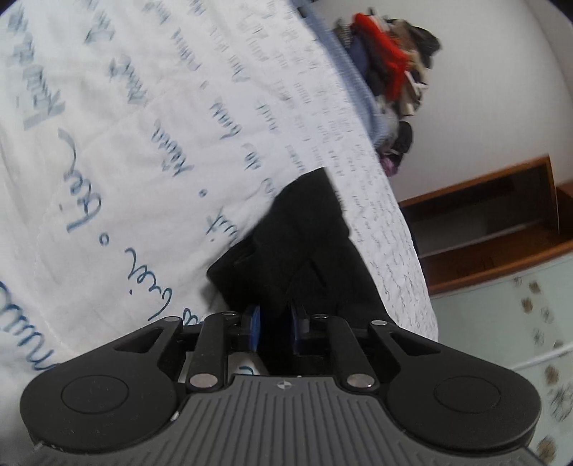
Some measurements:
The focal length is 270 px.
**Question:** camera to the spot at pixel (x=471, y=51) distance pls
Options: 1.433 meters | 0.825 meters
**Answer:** 1.433 meters

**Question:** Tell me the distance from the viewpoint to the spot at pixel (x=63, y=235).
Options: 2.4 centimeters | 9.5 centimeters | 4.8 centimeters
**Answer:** 9.5 centimeters

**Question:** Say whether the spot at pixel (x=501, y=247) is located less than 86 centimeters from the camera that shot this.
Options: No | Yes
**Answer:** No

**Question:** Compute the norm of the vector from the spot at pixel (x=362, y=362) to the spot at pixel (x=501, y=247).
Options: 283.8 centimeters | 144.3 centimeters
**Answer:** 283.8 centimeters

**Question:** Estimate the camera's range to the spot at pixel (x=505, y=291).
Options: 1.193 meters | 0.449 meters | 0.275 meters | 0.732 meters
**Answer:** 1.193 meters

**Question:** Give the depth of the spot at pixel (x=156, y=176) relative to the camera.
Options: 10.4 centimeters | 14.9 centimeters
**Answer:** 14.9 centimeters

